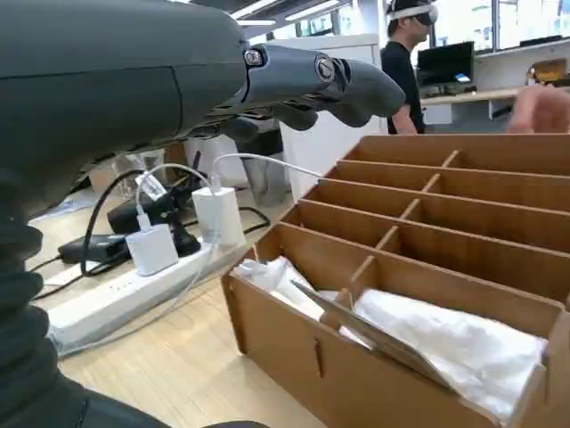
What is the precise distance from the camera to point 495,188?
21.3 cm

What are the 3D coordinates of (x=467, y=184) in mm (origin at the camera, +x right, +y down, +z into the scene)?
(111, -18, 226)

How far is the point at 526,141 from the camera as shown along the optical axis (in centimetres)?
21.2

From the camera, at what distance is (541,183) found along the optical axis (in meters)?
0.192

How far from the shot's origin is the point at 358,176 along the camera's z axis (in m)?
0.296

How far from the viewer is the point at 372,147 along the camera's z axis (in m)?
0.307

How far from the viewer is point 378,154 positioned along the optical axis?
0.303 meters

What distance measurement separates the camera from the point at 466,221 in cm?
20.9

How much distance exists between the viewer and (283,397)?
0.254m

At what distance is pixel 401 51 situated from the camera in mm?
1760
